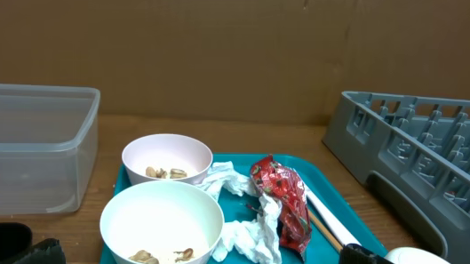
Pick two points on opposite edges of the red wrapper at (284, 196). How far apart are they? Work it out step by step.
Physical size ≈ 12.2 cm
Edges: (267, 156), (306, 247)
Size in the image = sqrt((306 - 267)^2 + (247 - 156)^2) = 99 px
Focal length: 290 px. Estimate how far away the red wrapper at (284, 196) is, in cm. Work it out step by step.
Depth = focal length * physical size / size in the image = 290 * 12.2 / 99 = 35.7 cm
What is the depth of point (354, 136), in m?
0.482
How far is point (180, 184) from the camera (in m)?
0.323
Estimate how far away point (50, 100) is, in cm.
42.4
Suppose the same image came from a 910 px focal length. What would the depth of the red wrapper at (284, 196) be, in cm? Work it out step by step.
Depth = focal length * physical size / size in the image = 910 * 12.2 / 99 = 112.1 cm
